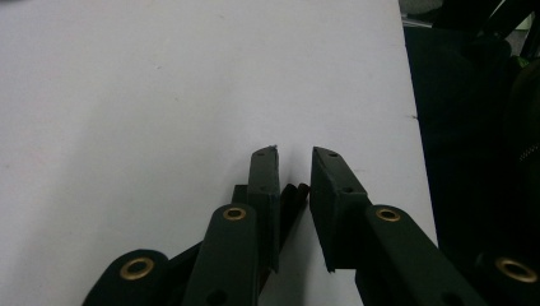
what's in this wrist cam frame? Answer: A dark two-finger gripper with brass-coloured rings at its joints is over a plain white surface, with a couple of thin dark sticks partly hidden between and behind the fingers.
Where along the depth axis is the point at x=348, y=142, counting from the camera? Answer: 12.8 cm
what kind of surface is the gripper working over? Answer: a plain white tabletop or board
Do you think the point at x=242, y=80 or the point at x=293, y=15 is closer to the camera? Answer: the point at x=242, y=80
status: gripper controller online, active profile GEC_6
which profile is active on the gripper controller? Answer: GEC_6
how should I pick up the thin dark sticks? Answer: close gently across their narrow width
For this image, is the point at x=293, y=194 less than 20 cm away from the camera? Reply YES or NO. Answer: YES
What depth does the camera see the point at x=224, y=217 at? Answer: 6.3 cm
